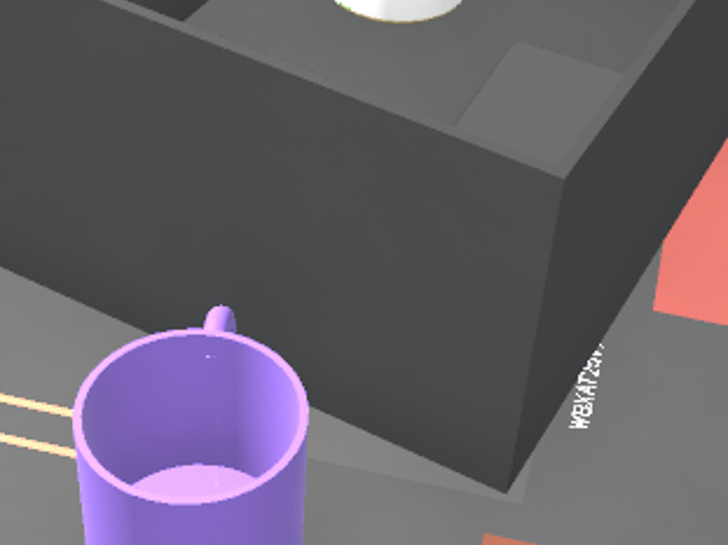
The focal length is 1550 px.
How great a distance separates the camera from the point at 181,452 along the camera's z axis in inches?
24.78

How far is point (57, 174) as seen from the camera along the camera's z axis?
657mm

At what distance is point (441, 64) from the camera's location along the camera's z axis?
2.786 ft

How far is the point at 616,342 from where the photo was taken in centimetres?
70.5

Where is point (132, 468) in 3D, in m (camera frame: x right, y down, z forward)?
(-0.091, 0.078, 0.621)

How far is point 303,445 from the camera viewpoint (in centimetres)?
55.2

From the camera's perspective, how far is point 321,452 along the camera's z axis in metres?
0.649

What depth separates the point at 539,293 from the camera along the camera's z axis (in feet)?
1.834

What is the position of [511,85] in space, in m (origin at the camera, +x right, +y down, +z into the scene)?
(0.079, -0.100, 0.825)

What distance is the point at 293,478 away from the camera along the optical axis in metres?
0.553

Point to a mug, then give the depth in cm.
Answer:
(190, 445), 62.8 cm
